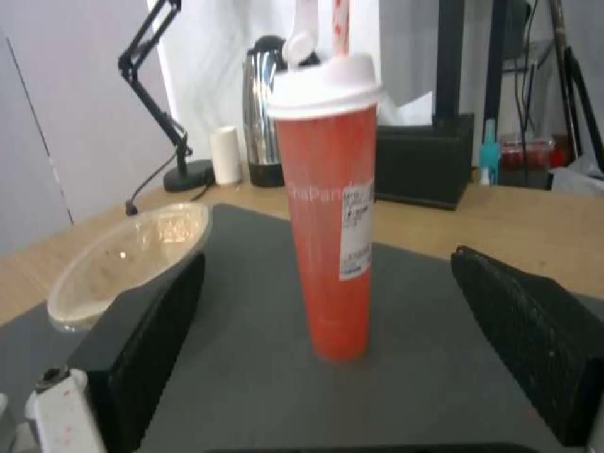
Is the cup at (331, 240) less than 10 cm from the camera? Answer: No
From the camera, how far is pixel (275, 215)? Answer: 58.0 cm
Checking: how far is pixel (425, 326) from my camera right now? Answer: 30.9 cm
the camera and pixel (65, 162) more than 230 cm apart? Answer: No
How far away from the viewer does pixel (264, 234) sit? Answer: 52.0 cm
Now find how far the cup at (331, 240) is from pixel (2, 253). Answer: 125.7 cm
